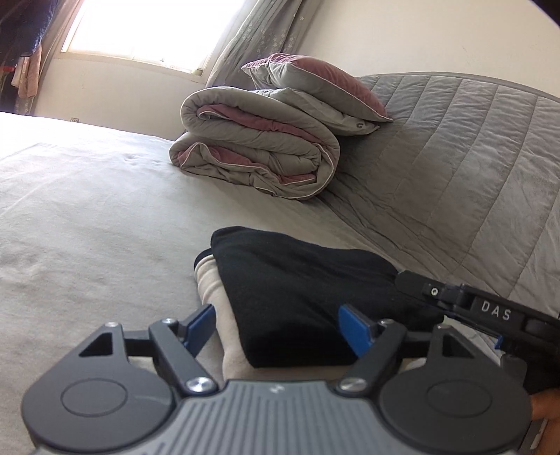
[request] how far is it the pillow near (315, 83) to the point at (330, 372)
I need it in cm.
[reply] Roughly 75.9 centimetres.
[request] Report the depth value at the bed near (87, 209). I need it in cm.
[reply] Its depth is about 28.9 centimetres.
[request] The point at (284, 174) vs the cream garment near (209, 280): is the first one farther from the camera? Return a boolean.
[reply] true
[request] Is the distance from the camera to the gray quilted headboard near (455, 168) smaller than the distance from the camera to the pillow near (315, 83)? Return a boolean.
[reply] true
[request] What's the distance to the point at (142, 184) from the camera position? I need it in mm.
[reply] It's roughly 450 millimetres from the lens.
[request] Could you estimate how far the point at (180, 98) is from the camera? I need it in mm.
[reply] It's about 1792 millimetres away.
